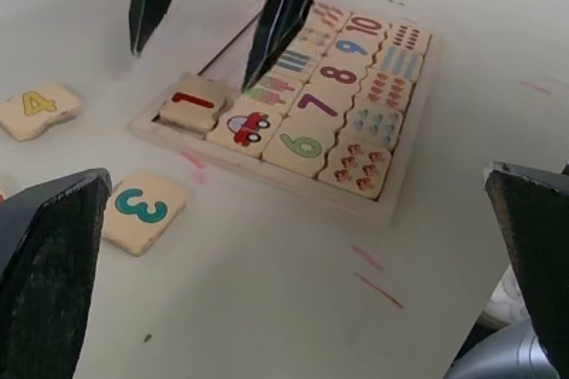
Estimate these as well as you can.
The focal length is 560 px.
Give me the width of the number tile at (27, 114), please. I need it in m.
Answer:
0.036
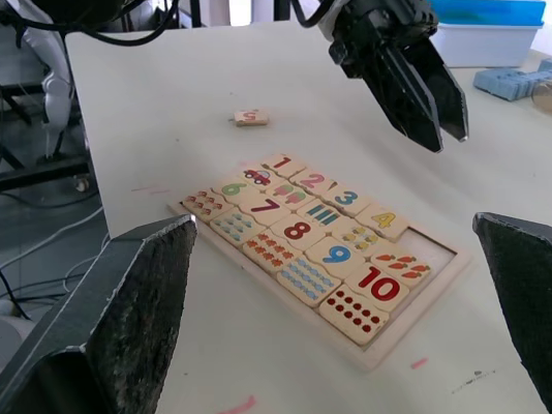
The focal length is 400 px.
Give me the width of the tile at (345, 309), please. I need it in m.
Answer:
0.036
